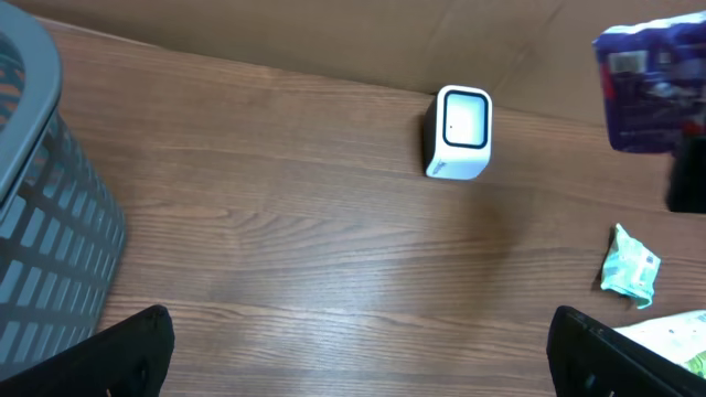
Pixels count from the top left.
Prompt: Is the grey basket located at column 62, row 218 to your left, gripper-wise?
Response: Yep.

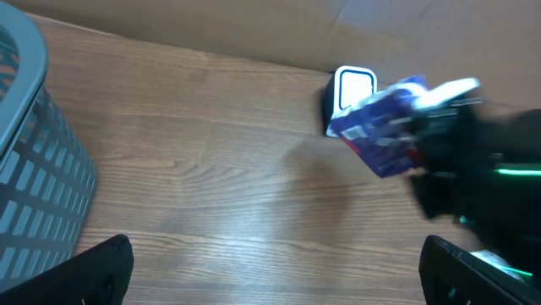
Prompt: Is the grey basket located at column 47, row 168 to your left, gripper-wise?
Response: Yep.

